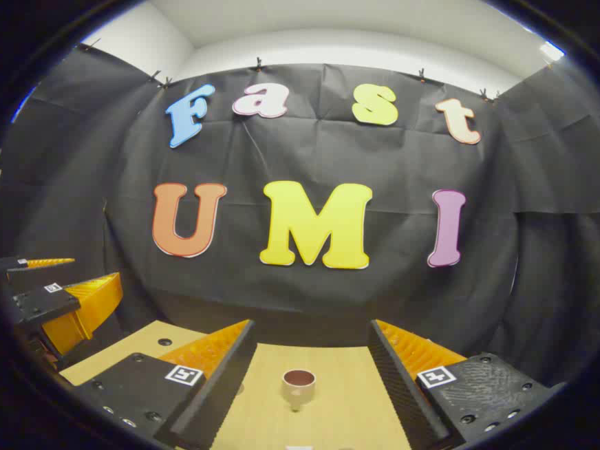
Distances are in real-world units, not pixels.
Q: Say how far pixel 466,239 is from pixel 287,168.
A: 73.1 cm
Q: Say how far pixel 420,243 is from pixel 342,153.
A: 45.3 cm
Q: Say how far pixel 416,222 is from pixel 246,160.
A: 65.2 cm
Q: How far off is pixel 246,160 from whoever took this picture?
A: 75.6 cm
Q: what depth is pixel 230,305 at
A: 68.7 cm
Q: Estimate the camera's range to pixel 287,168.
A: 74.6 cm
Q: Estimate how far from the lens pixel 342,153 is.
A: 74.7 cm
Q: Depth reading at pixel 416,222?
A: 68.4 cm
